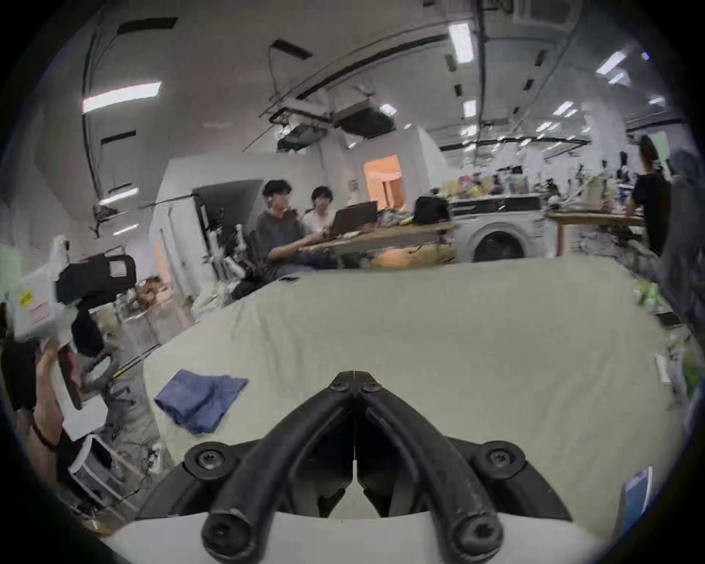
pale green table cover pixel = [438, 325]
point [293, 271] z distance from camera = 150 cm
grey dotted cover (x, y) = not in view
